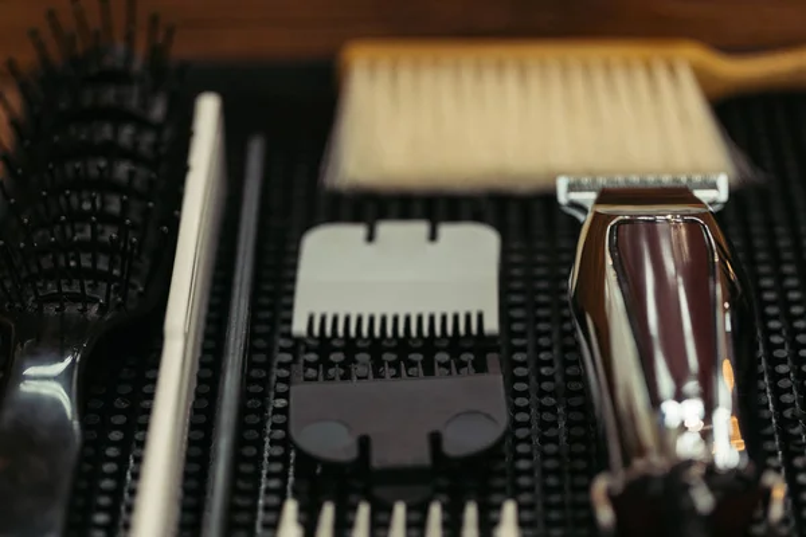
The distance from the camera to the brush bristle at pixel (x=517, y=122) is 43.2 cm.
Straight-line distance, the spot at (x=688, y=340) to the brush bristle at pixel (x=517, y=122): 10.7 cm.
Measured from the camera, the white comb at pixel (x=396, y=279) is 39.1 cm away.
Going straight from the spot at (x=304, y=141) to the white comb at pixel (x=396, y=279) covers 7.1 cm.
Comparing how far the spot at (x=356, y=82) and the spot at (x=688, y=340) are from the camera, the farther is the spot at (x=356, y=82).
